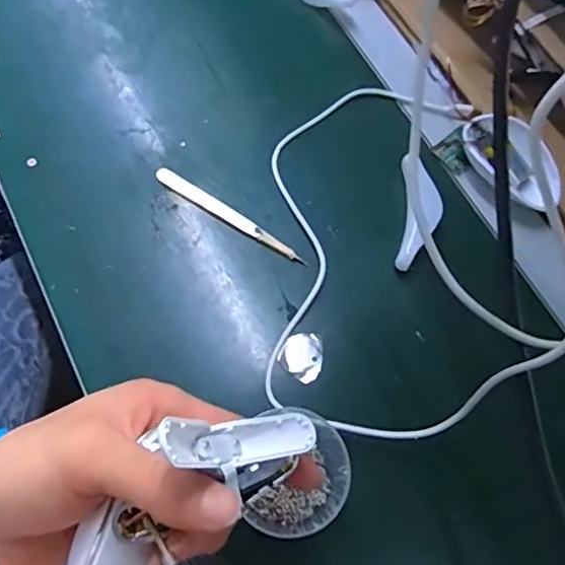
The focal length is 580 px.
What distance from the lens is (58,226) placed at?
1.330 ft

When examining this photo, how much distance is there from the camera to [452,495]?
0.38 meters

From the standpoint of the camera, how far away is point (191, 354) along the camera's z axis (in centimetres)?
38.2

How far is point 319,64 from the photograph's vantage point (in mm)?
459

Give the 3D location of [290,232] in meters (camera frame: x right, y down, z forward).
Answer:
(0.006, -0.035, 0.409)

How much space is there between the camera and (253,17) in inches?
18.67

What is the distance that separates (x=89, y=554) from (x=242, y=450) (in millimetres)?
72

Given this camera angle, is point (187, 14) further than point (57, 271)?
Yes

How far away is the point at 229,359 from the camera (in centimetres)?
38.1

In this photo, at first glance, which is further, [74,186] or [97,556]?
[74,186]

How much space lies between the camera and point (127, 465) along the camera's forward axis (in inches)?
8.68

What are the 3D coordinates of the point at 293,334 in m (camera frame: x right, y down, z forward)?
(0.007, 0.034, 0.385)

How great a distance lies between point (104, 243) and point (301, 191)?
145mm

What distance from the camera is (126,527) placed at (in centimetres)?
22.9

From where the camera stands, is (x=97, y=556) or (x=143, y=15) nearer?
(x=97, y=556)

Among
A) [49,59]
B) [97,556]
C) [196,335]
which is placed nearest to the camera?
[97,556]

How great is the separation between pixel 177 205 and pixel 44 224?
0.09 m

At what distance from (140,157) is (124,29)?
126 millimetres

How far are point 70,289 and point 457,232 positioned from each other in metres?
0.27

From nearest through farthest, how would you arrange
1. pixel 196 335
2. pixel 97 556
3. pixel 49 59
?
pixel 97 556 → pixel 196 335 → pixel 49 59

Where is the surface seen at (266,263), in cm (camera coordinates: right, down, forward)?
(-1.1, -1.4, 40.3)

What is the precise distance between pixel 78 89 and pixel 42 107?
0.03 meters

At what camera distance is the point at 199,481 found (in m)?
0.22
